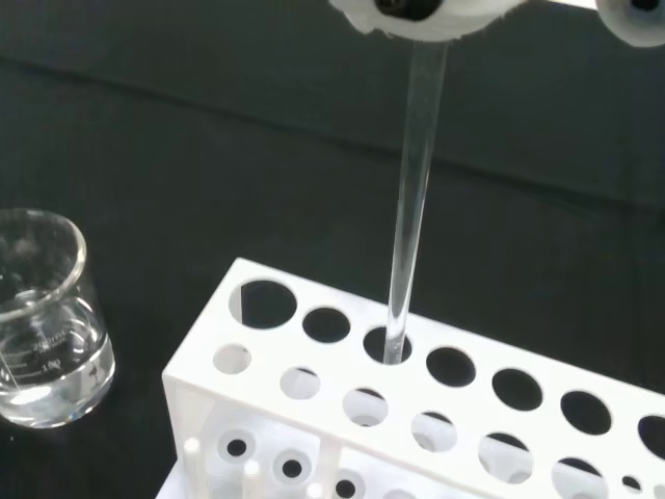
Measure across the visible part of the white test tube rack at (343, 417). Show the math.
Physical span ≈ 19.5 cm
Edges: (162, 378), (612, 378)
Span in pixels = 612 - 162 = 450 px
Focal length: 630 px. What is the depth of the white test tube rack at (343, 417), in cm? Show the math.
Distance from the camera = focal length · physical span / span in pixels = 630 · 19.5 / 450 = 27.3 cm
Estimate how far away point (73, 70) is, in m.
0.557
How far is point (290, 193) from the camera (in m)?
0.472
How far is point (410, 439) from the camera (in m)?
0.252
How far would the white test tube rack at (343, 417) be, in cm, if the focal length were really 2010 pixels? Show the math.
Distance from the camera = focal length · physical span / span in pixels = 2010 · 19.5 / 450 = 87.1 cm
